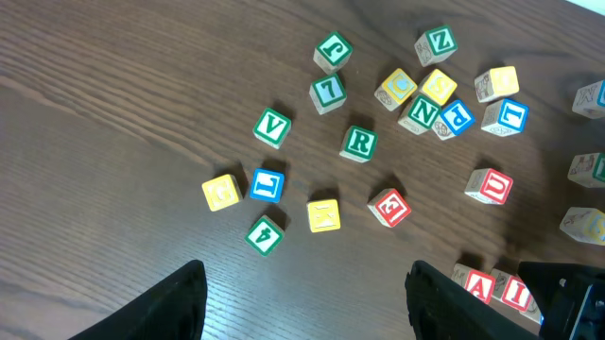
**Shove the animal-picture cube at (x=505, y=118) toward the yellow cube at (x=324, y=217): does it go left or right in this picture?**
Left

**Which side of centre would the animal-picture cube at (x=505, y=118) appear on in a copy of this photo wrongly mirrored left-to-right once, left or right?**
Left

